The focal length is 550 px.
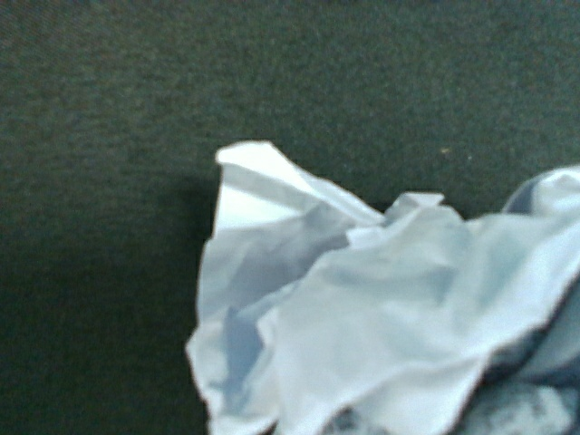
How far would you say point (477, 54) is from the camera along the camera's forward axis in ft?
0.333

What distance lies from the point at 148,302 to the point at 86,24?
53 millimetres

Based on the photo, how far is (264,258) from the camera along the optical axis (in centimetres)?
8.5

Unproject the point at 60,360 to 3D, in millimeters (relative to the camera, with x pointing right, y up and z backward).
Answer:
(-42, -26, -102)

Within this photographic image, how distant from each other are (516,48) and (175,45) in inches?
2.46

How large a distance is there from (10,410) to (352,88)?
0.086 meters

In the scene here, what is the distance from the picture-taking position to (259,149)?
75 millimetres

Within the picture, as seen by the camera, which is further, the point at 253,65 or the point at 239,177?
the point at 253,65

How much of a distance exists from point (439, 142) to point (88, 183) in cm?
6.5

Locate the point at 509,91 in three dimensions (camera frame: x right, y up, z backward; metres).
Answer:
(0.040, 0.023, -0.101)

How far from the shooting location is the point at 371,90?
0.102 metres

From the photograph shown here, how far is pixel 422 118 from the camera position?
0.101 m

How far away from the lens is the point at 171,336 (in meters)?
0.102

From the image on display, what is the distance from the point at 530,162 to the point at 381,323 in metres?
0.064

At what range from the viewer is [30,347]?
10.2cm

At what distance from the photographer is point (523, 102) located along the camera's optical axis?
0.101m

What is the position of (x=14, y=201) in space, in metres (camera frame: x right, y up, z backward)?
(-0.051, 0.003, -0.103)

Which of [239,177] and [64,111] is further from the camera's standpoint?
[64,111]

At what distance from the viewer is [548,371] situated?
6.7 cm

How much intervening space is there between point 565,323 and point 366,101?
0.053m
